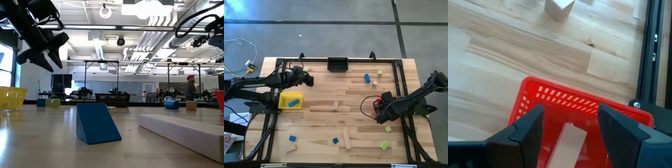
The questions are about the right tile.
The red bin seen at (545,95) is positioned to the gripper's left.
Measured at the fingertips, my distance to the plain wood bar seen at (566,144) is 9.0 centimetres.
